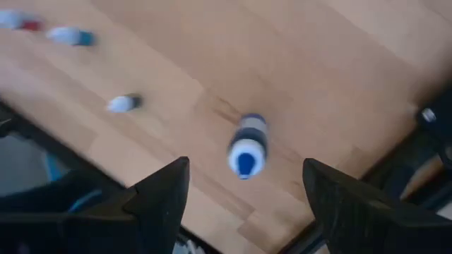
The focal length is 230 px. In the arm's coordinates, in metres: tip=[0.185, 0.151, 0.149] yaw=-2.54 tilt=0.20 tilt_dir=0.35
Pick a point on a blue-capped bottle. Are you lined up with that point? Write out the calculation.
Blue-capped bottle: at (246, 147)
Spot straight below the gripper: (262, 99)
Offset right in the picture ≈ -0.006 m
Offset up in the picture ≈ -0.020 m
Picture right, in the arm's axes = (cos(yaw), sin(yaw)) = (cos(-2.54), sin(-2.54)) = (-0.824, -0.566)
Picture up, in the arm's axes = (-sin(yaw), cos(yaw)) = (0.566, -0.824)
Move = offset right × picture right + offset up × picture up = -0.006 × (-0.824, -0.566) + (-0.020) × (0.566, -0.824) = (-0.006, 0.020) m
Goal = tip + move = (0.185, 0.151) + (-0.006, 0.020) = (0.179, 0.171) m
Length of the move = √((-0.006)² + 0.020²) = 0.021 m
Lined up (within 0.02 m)? 0.021 ≥ 0.02, so no
